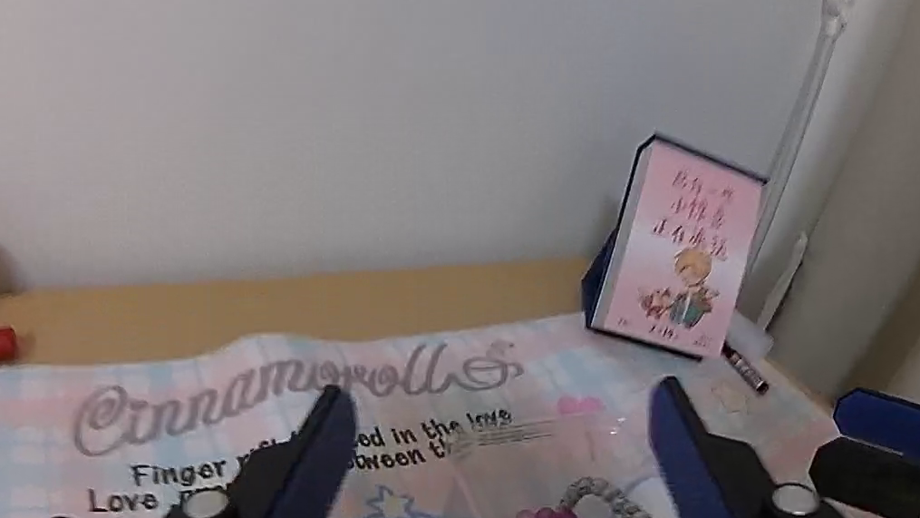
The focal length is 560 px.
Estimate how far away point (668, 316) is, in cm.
40.9
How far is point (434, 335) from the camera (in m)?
0.374
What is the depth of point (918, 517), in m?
0.103
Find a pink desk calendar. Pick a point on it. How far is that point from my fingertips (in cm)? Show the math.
Where the fingertips would meet: pixel (505, 402), depth ≈ 13.1 cm
Pink desk calendar: pixel (663, 284), depth ≈ 40.9 cm
Ahead = object depth - fingertip depth = 40.9 - 13.1 = 27.8 cm
Right of the fingertips ≈ 11.8 cm
Down from the fingertips ≈ -1.4 cm
Straight-line distance = √(ahead² + right² + down²) = √(27.8² + 11.8² + (-1.4)²) = 30.2 cm
